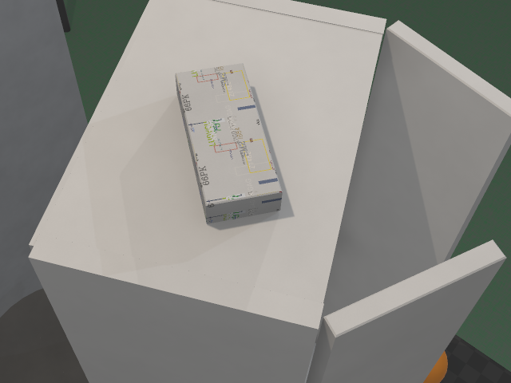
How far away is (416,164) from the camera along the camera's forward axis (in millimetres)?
614

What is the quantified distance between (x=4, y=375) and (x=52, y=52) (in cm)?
55.9

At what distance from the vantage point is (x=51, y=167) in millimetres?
1447

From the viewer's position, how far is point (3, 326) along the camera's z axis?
3.378 feet

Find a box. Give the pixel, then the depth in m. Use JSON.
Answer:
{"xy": [227, 144], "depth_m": 0.451}

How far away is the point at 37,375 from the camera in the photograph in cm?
100.7

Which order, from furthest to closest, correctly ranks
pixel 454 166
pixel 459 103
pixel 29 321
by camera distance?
pixel 29 321, pixel 454 166, pixel 459 103

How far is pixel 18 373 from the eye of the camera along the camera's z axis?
1007 millimetres

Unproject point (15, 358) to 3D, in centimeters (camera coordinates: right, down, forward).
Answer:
(-33.7, 23.5, 101.7)

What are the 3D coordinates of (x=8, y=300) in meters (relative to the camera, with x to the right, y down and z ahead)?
(-0.542, 0.239, 1.589)

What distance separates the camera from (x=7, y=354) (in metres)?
1.016

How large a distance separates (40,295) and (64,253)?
66.8 cm

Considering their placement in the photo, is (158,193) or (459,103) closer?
(158,193)

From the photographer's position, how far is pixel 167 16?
1.782 feet

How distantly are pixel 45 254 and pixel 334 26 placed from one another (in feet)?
0.882

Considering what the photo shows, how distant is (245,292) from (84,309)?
12.1cm

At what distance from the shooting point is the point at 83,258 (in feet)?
1.405
